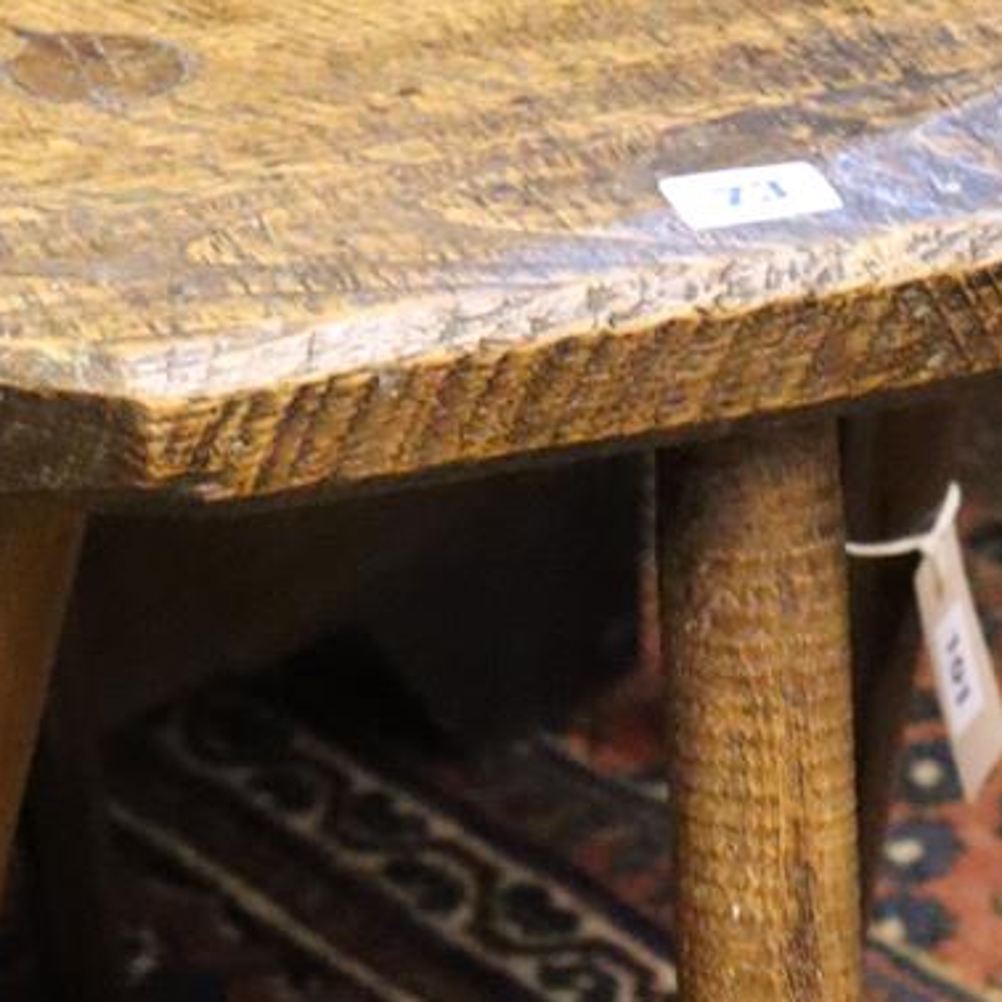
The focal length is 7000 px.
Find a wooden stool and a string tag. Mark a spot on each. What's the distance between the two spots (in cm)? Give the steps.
Wooden stool: pixel (706, 308), depth ~ 114.5 cm
String tag: pixel (955, 645), depth ~ 148.9 cm
Offset across the image ~ 5.7 cm
Depth offset = 148.9 - 114.5 = 34.4 cm
Total distance = sqrt(offset across the image**2 + depth offset**2) = sqrt(5.7**2 + 34.4**2) = 34.9 cm
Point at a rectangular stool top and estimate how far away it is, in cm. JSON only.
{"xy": [621, 144], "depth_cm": 118.4}
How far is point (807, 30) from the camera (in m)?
1.219
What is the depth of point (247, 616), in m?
1.942
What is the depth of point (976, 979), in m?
1.942
